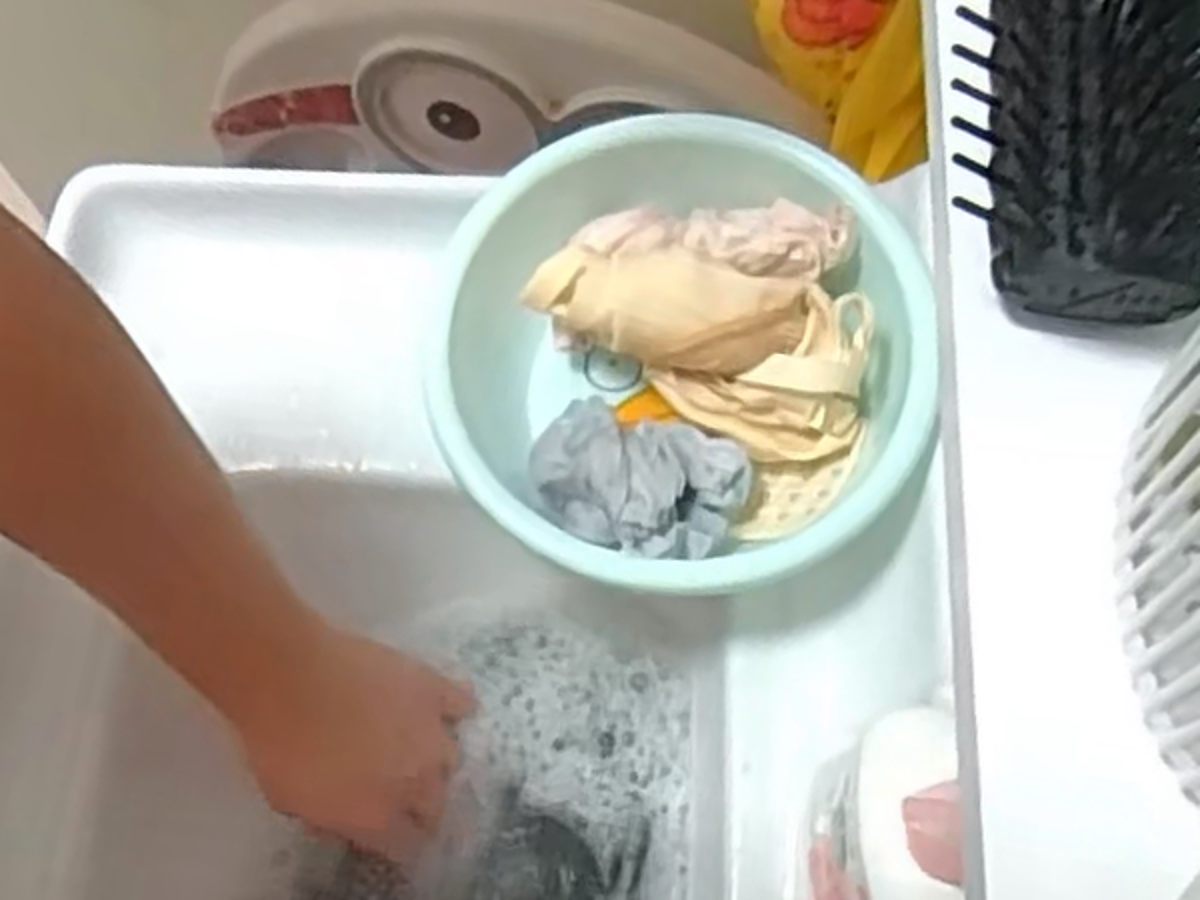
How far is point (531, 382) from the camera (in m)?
0.551
